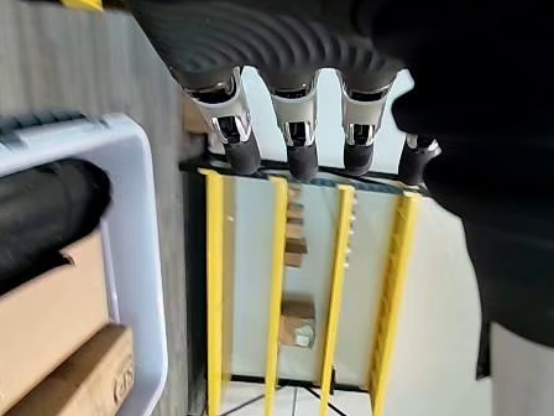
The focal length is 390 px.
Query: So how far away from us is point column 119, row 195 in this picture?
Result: Depth: 21.8 in.
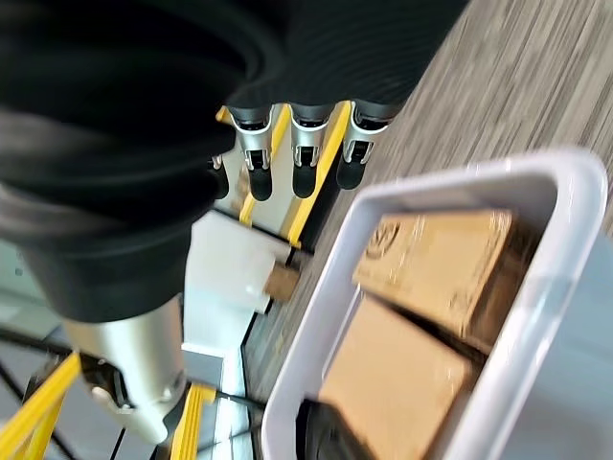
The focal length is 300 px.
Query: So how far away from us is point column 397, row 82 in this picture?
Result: Depth: 3.1 in.
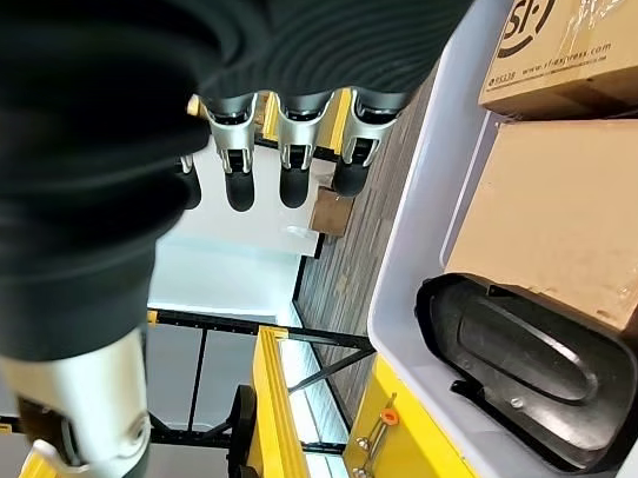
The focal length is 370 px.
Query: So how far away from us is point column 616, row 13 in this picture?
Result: Depth: 12.3 in.
